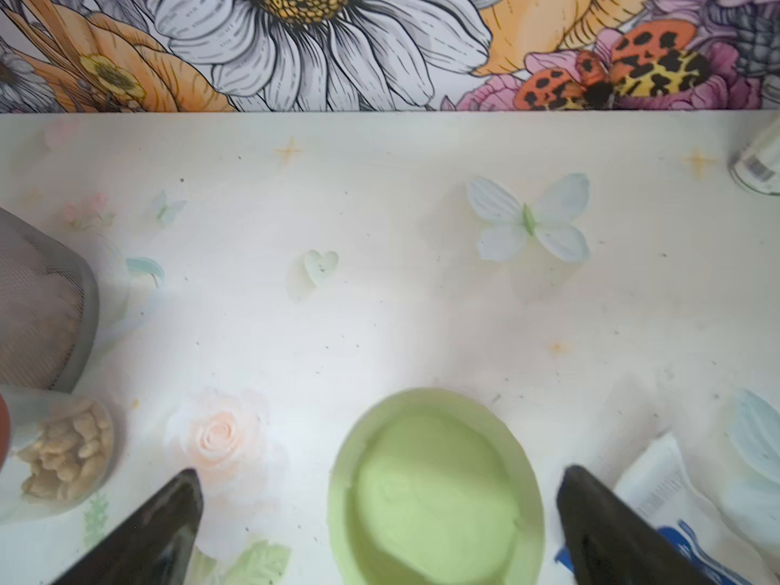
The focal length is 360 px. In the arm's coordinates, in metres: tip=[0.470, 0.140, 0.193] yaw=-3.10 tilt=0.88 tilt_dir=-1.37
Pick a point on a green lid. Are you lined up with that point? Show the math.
Green lid: pixel (437, 492)
Spot straight below the gripper: (407, 468)
Error right in the image ≈ 0.012 m
Error up in the image ≈ -0.007 m
Image right, in the arm's axes = (cos(yaw), sin(yaw)) = (cos(-3.10), sin(-3.10)) = (-0.999, -0.042)
Image up, in the arm's axes = (-sin(yaw), cos(yaw)) = (0.042, -0.999)
Move = error right × image right + error up × image up = 0.012 × (-0.999, -0.042) + (-0.007) × (0.042, -0.999) = (-0.012, 0.006) m
New position = tip + move = (0.470, 0.140) + (-0.012, 0.006) = (0.458, 0.146) m
Length of the move = √((-0.012)² + 0.006²) = 0.013 m
Lined up (within 0.02 m)? 0.013 < 0.02, so yes
